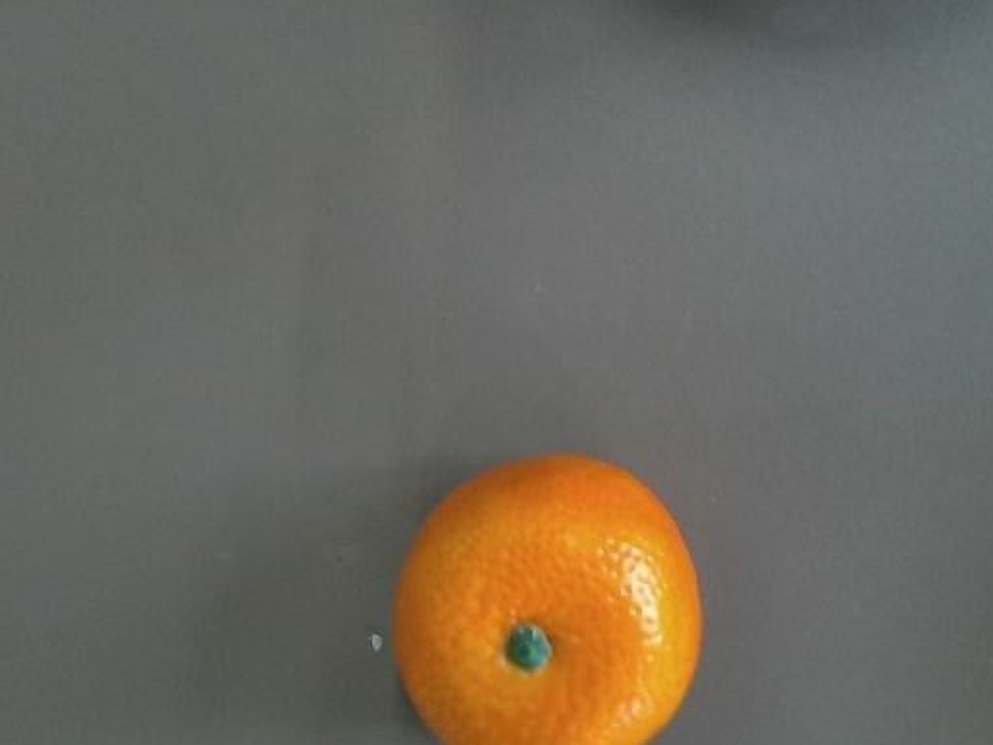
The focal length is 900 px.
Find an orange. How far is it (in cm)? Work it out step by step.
Pixel: (547, 608)
Opposite edges: (408, 692), (687, 552)
Span in pixels = √((687 − 408)² + (692 − 552)²) = 312 px
True span ≈ 7.0 cm
Distance = focal length × true span / span in pixels = 900 × 7.0 / 312 = 20.2 cm
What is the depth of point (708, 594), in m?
0.239
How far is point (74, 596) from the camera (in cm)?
26.0
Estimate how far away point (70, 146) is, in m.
0.264
